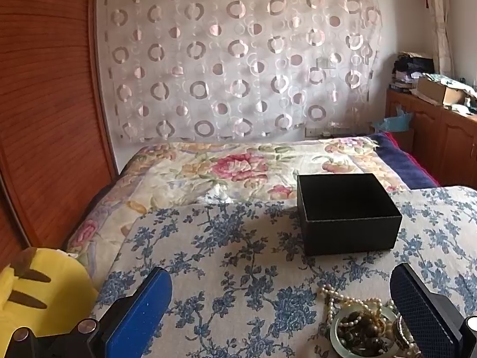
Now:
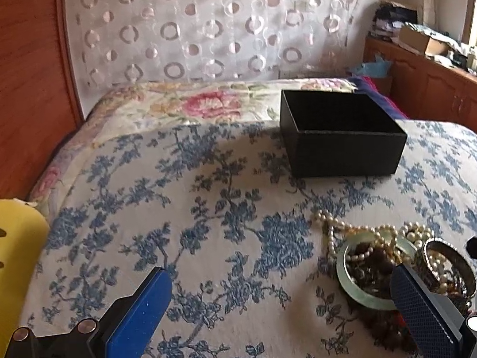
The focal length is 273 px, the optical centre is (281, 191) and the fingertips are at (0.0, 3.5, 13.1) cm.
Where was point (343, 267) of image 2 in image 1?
[334, 332]
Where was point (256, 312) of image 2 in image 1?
out of view
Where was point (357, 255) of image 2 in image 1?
[348, 322]
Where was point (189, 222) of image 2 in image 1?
[220, 292]
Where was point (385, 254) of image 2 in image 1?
[371, 322]
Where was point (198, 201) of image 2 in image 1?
[227, 275]
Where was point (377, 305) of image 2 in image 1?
out of view
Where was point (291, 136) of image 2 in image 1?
[303, 221]
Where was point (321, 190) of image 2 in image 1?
[328, 266]
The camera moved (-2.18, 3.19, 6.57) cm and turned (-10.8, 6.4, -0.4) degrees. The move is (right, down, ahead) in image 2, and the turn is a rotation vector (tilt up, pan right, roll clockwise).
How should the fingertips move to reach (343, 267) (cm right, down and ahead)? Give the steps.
Same point in image 1: (334, 332)
Lens distortion: too large to triangulate
Depth by eye: about 18.8 cm
Right of the camera: about 4.4 cm
Down from the camera: about 5.5 cm
Offset = (right, down, depth) - fingertips = (4.4, 5.5, 18.8) - (0.0, 3.5, 13.1) = (4.4, 2.0, 5.7) cm
Between the fingers? no
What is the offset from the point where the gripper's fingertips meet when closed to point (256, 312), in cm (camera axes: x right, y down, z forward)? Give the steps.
Same point in image 1: out of view, so can't triangulate
Depth by eye: about 17.8 cm
Right of the camera: about -1.7 cm
Down from the camera: about 8.5 cm
Offset = (right, down, depth) - fingertips = (-1.7, 8.5, 17.8) - (0.0, 3.5, 13.1) = (-1.7, 5.0, 4.7) cm
Between the fingers? no
